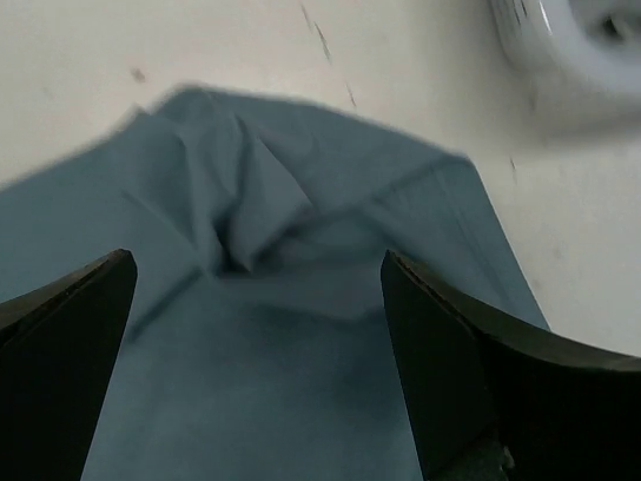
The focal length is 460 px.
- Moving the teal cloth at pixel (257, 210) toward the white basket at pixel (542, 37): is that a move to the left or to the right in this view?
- Right.
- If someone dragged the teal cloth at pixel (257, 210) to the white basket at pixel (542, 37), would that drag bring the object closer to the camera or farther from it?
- Closer.
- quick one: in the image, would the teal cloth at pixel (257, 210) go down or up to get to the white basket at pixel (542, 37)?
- Up.
